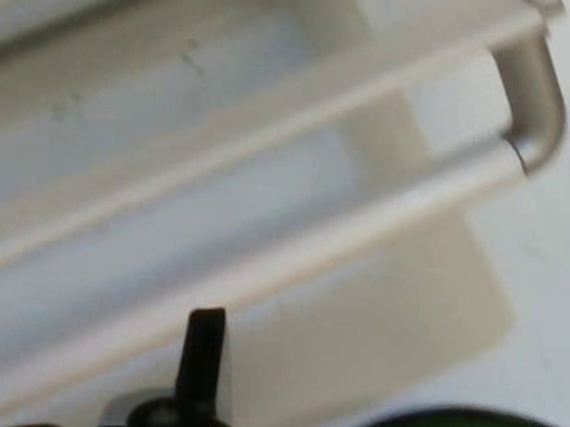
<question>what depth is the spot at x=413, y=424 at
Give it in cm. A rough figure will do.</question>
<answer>36 cm</answer>
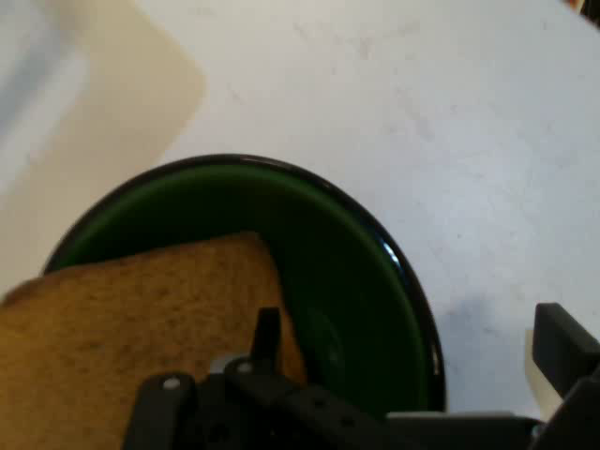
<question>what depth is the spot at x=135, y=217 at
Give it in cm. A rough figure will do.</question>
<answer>21 cm</answer>
